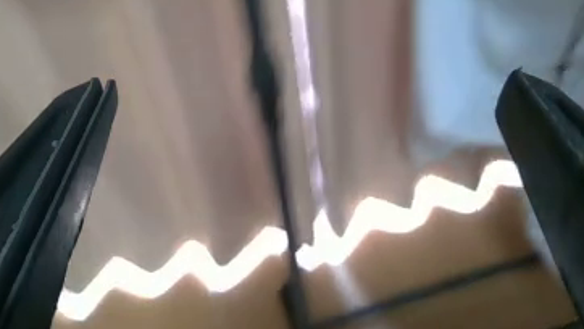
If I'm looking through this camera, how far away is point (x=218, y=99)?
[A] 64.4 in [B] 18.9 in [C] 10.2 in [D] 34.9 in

D

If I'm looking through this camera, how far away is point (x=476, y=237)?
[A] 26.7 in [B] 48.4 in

B

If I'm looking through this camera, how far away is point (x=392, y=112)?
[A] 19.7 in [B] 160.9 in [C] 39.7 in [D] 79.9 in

C

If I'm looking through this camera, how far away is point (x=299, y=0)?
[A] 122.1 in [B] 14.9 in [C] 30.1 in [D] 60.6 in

C

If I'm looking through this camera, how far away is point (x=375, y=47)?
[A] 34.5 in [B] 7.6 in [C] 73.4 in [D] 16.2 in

A

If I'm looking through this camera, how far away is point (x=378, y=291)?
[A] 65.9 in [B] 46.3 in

B

